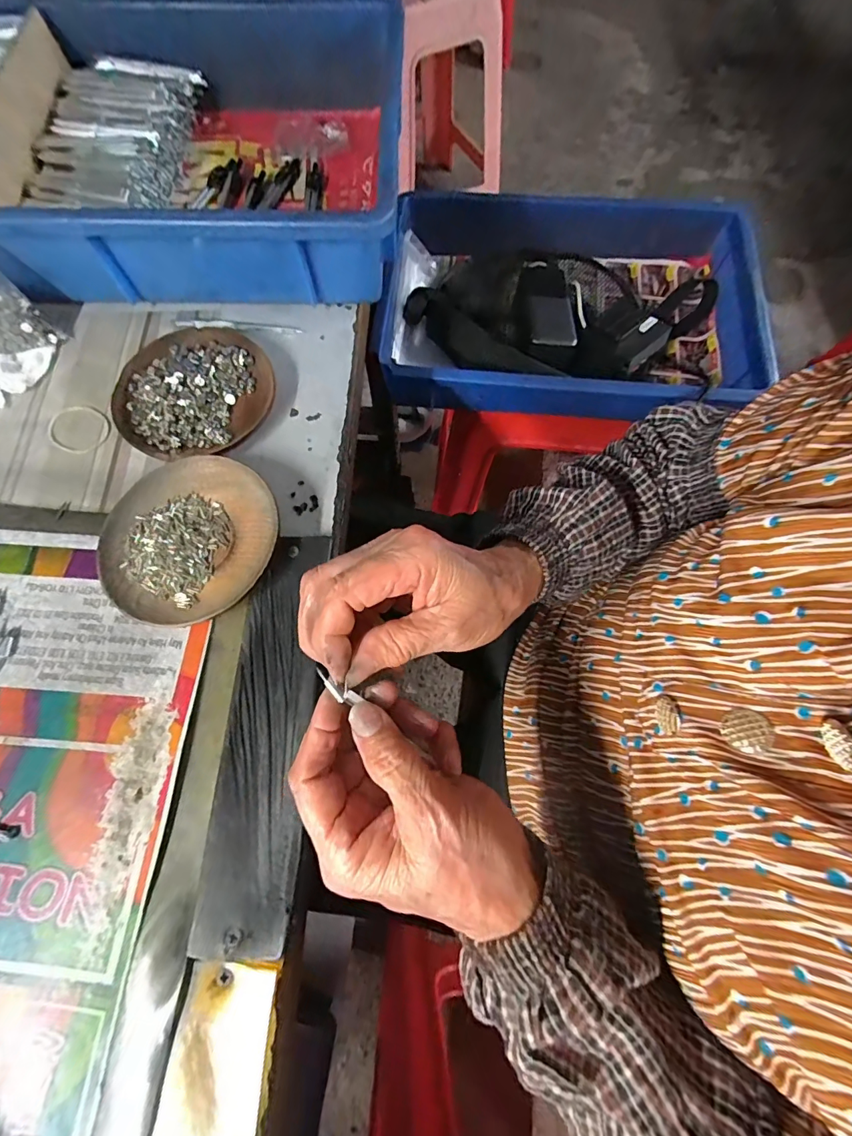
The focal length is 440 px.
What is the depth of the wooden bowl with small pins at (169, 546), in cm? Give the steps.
Endpoints: (99, 540), (276, 540)
True size ≈ 11.7 cm
Apparent size = 276 - 99 = 177 px
Distance from the camera = focal length × true size / apparent size = 440 × 11.7 / 177 = 29.1 cm
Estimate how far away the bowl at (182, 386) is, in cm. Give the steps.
Endpoints: (111, 396), (275, 395)
True size ≈ 12.4 cm
Apparent size = √((275 - 111)² + (396 - 395)²) = 164 px
Distance from the camera = focal length × true size / apparent size = 440 × 12.4 / 164 = 33.3 cm
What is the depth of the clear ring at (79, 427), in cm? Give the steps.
Endpoints: (47, 430), (110, 430)
True size ≈ 4.8 cm
Apparent size = 110 - 47 = 63 px
Distance from the camera = focal length × true size / apparent size = 440 × 4.8 / 63 = 33.5 cm
